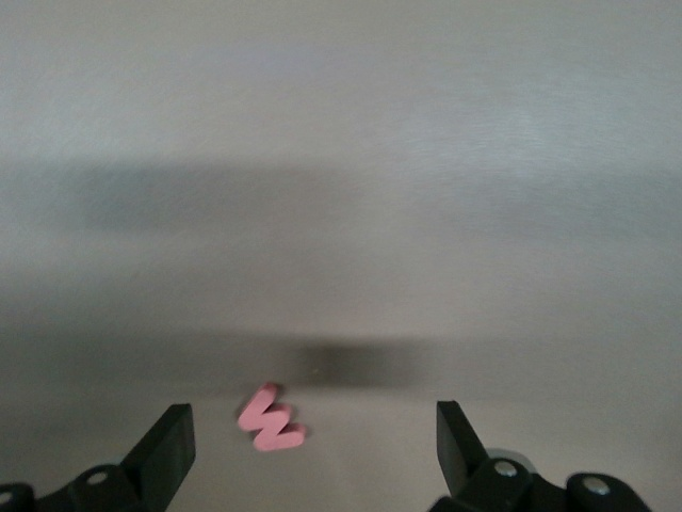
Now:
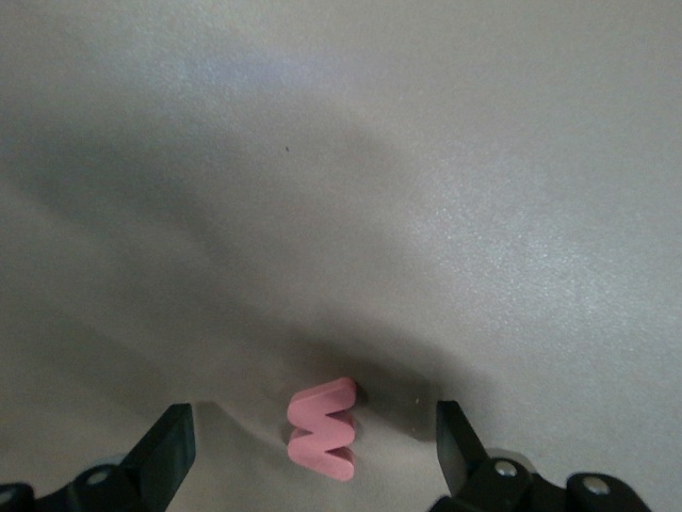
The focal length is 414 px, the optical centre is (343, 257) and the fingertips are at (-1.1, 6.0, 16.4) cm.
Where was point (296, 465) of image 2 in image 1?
[264, 452]
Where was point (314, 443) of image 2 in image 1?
[268, 433]
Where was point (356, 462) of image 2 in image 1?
[304, 429]
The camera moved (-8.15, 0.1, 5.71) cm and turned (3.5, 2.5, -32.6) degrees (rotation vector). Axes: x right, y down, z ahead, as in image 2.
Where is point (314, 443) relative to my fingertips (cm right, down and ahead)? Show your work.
Match in image 1: (268, 433)
Lens distortion: small
Corrected for the turn = (268, 433) rotated by (-3.5, -2.5, 32.6) degrees = (154, 388)
Parallax in x = 154 - 314 = -160 px
Pixels from centre = 154 - 343 = -189 px
Depth = (focal length · move right - pixels from centre · move ahead) / parallax = (414 · (-8.15) - (-189) · 5.71) / (-160) = (-3374.1 - (-1079.19)) / (-160) = -2294.91 / (-160) = 14.3 cm
Right of the camera = (x - centre x) · depth / focal length = (314 - 343) · 14.3 / 414 = -1.0 cm
Down from the camera = (y - centre y) · depth / focal length = (443 - 257) · 14.3 / 414 = 6.4 cm
From the fingertips = (right, down, depth) - fingertips = (-1.0, 6.4, 14.3) - (-1.1, 6.0, 16.4) = (0.1, 0.4, -2.1) cm
Would closing now pinch that exact spot? yes
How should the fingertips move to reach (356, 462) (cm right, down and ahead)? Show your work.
Match in image 1: (304, 429)
Lens distortion: small
Corrected for the turn = (304, 429) rotated by (-3.5, -2.5, 32.6) degrees = (188, 405)
Parallax in x = 188 - 356 = -168 px
Pixels from centre = 188 - 343 = -155 px
Depth = (focal length · move right - pixels from centre · move ahead) / parallax = (414 · (-8.15) - (-155) · 5.71) / (-168) = (-3374.1 - (-885.05)) / (-168) = -2489.05 / (-168) = 14.8 cm
Right of the camera = (x - centre x) · depth / focal length = (356 - 343) · 14.8 / 414 = 0.5 cm
Down from the camera = (y - centre y) · depth / focal length = (462 - 257) · 14.8 / 414 = 7.3 cm
From the fingertips = (right, down, depth) - fingertips = (0.5, 7.3, 14.8) - (-1.1, 6.0, 16.4) = (1.6, 1.3, -1.6) cm
Would closing now pinch that exact spot? maybe
